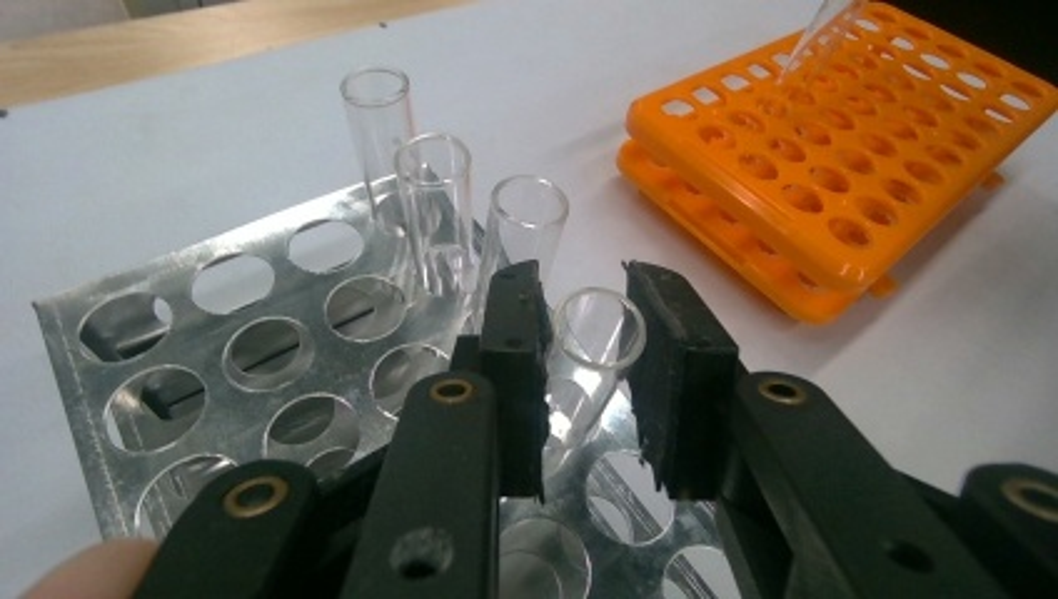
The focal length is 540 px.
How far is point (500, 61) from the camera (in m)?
0.335
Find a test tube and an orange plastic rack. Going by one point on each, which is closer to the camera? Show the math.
Test tube: at (375, 93), depth ≈ 12.4 cm
Orange plastic rack: at (809, 168), depth ≈ 22.8 cm
Compare the depths: 12.4 < 22.8
Closer to the camera: test tube
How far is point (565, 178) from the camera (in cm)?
27.7
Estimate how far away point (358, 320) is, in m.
0.128
